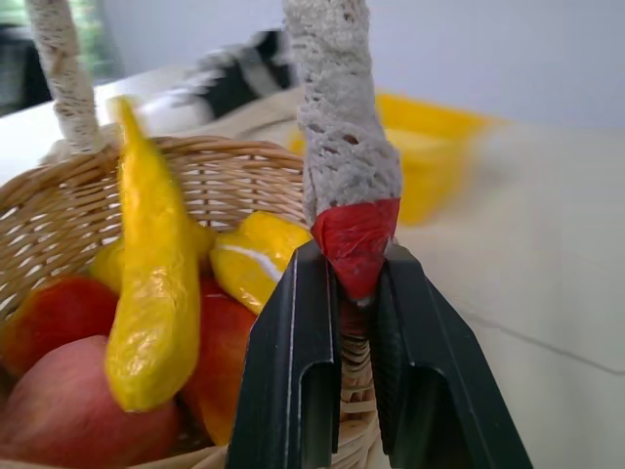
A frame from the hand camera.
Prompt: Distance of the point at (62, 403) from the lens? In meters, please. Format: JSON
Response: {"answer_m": 0.153}

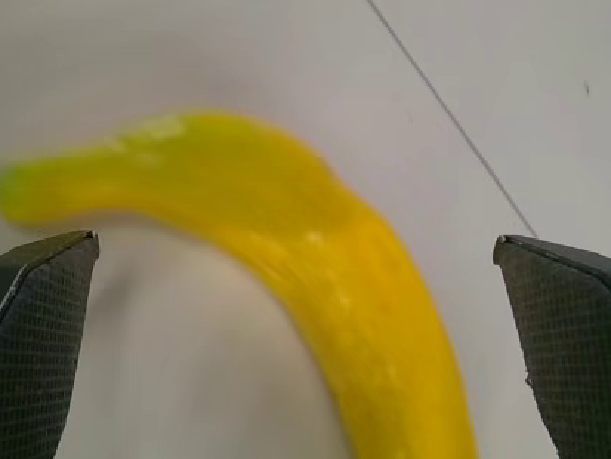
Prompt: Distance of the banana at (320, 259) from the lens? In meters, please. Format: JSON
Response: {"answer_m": 0.148}

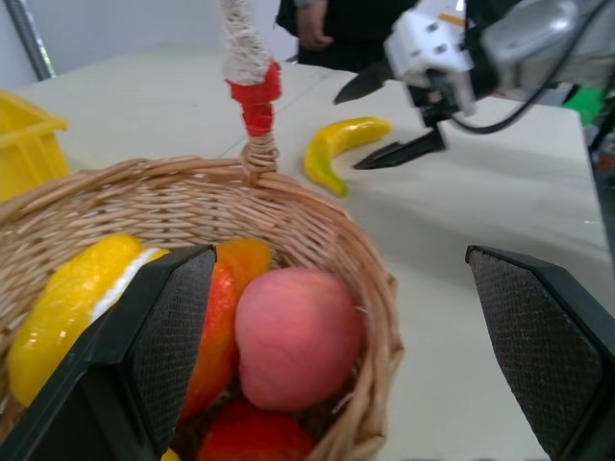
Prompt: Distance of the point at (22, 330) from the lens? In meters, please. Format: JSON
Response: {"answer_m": 0.184}

